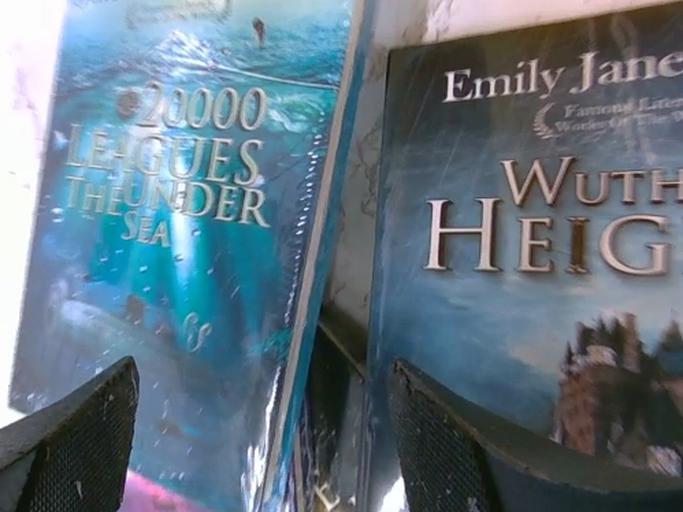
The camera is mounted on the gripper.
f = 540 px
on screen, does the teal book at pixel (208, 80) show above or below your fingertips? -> above
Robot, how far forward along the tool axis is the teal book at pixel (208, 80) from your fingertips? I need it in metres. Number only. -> 0.109
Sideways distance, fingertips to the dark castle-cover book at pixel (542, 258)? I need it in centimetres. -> 8.5 to the right
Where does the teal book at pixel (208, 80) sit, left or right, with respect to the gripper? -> left
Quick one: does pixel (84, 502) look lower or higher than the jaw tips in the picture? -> lower
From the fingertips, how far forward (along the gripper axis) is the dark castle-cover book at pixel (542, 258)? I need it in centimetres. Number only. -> 3.1
